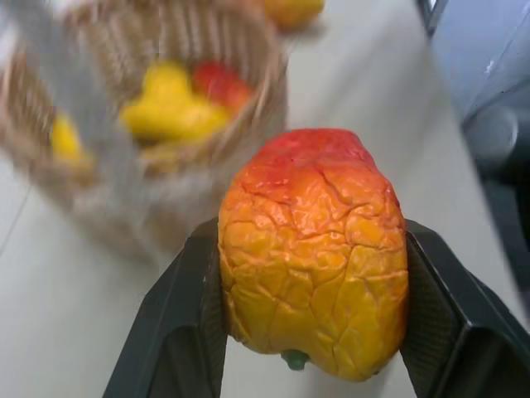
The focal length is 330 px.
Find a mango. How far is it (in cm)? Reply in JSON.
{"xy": [315, 248], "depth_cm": 6.4}
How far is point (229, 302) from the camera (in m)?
0.071
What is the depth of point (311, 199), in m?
0.069
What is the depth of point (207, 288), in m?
0.062
